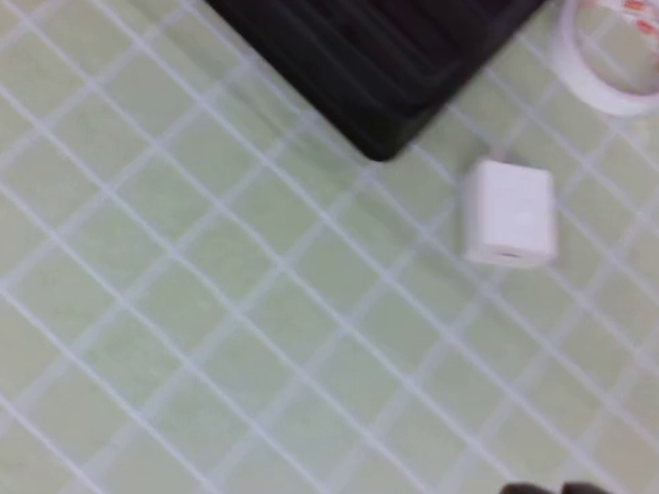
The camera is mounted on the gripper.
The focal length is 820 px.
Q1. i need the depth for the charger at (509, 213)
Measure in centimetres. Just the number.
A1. 47.5

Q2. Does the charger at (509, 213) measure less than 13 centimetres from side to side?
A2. yes

